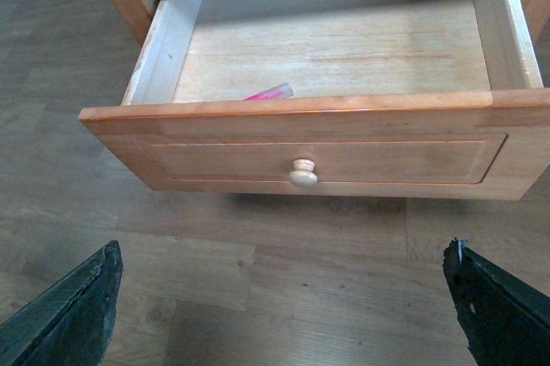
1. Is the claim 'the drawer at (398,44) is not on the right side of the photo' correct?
no
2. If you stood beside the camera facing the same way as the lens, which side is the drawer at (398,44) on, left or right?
right
